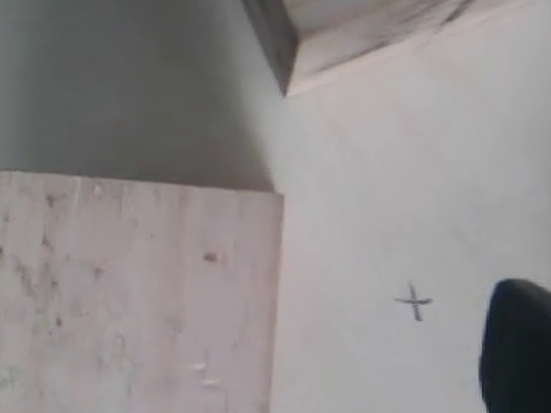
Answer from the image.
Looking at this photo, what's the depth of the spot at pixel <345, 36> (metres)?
0.14 meters
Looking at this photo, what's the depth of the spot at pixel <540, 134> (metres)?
0.20 meters
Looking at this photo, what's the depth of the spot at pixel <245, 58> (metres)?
0.20 meters
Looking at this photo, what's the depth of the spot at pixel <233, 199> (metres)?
0.14 meters
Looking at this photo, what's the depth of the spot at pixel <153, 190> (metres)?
0.13 meters
